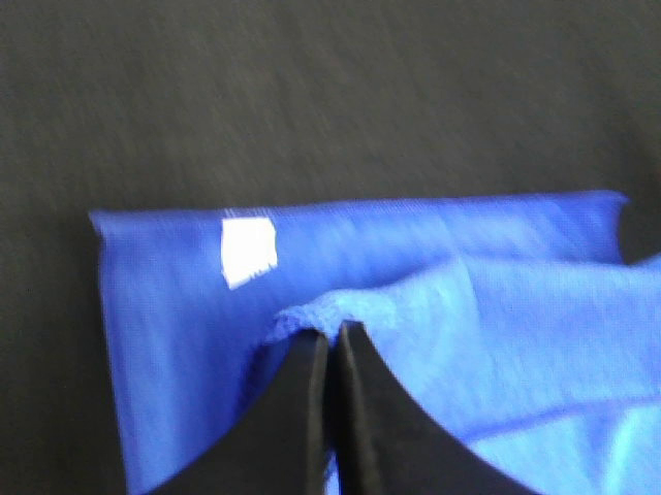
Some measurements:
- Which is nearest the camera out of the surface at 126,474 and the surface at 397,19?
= surface at 126,474
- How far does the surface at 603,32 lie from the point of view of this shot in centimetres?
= 46.4
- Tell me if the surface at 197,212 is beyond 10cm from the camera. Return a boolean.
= True
